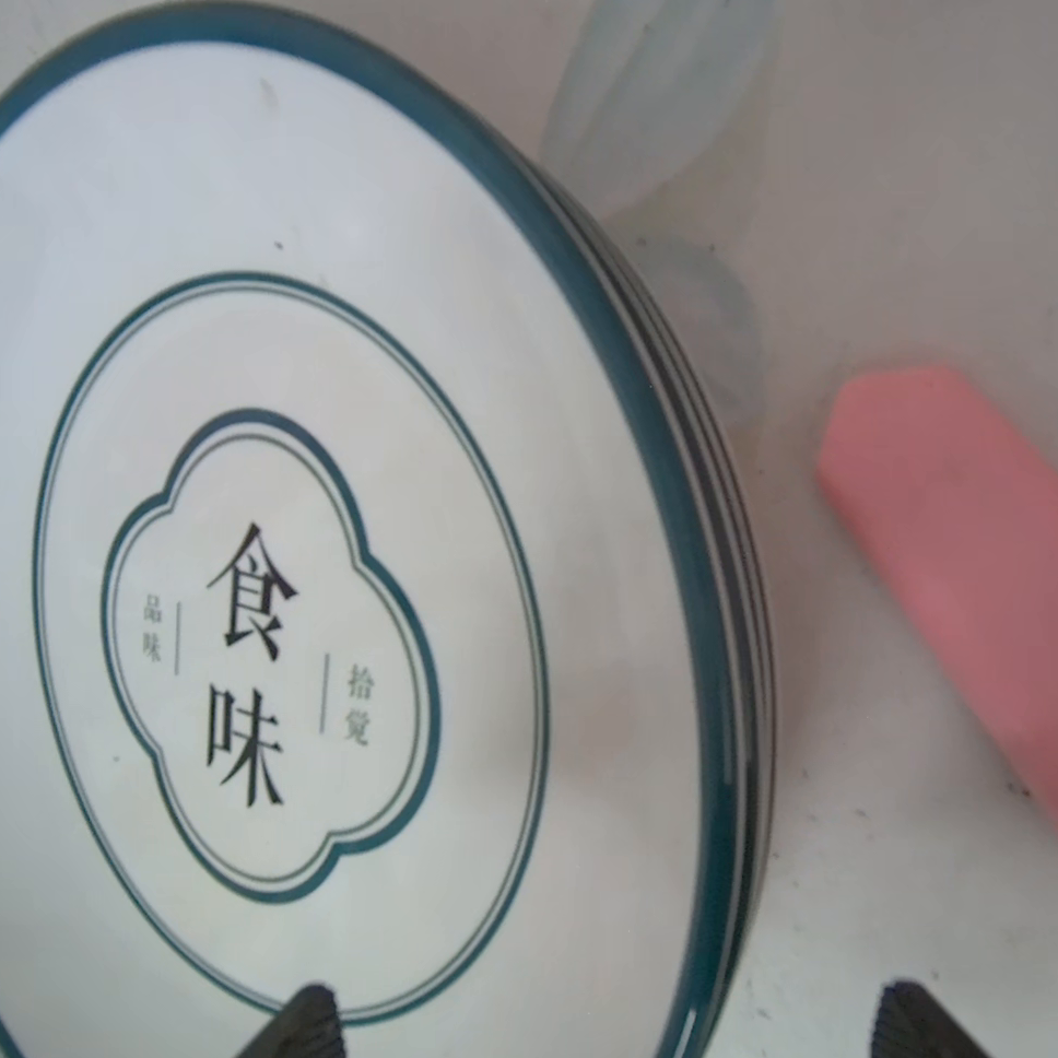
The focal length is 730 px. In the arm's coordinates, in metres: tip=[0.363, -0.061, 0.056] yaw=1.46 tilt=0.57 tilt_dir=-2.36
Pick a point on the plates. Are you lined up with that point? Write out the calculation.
Plates: at (307, 592)
Spot straight below the gripper: (626, 988)
Offset right in the image ≈ -0.066 m
Offset up in the image ≈ 0.047 m
Image right, in the arm's axes = (cos(yaw), sin(yaw)) = (cos(1.46), sin(1.46)) = (0.111, 0.994)
Image up, in the arm's axes = (-sin(yaw), cos(yaw)) = (-0.994, 0.111)
Move = offset right × image right + offset up × image up = -0.066 × (0.111, 0.994) + 0.047 × (-0.994, 0.111) = (-0.054, -0.060) m
Goal = tip + move = (0.363, -0.061) + (-0.054, -0.060) = (0.309, -0.121) m
Length of the move = √((-0.054)² + (-0.060)²) = 0.081 m
Lined up (within 0.02 m)? 0.081 ≥ 0.02, so no
